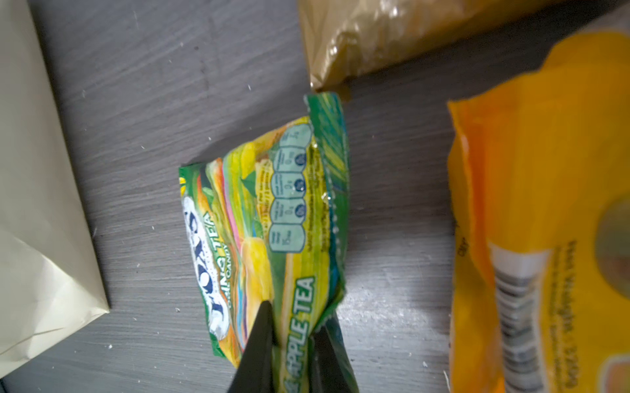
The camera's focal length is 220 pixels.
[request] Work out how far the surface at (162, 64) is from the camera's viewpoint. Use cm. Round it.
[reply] I'd estimate 16 centimeters.
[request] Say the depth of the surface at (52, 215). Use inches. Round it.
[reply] It's about 8 inches away.
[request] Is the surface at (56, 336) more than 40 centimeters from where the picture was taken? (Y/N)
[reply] N
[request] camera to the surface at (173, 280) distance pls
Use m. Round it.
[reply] It's 0.19 meters away.
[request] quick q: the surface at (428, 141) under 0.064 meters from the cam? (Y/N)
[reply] N
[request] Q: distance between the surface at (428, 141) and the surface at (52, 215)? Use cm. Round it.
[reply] Approximately 30 centimeters.
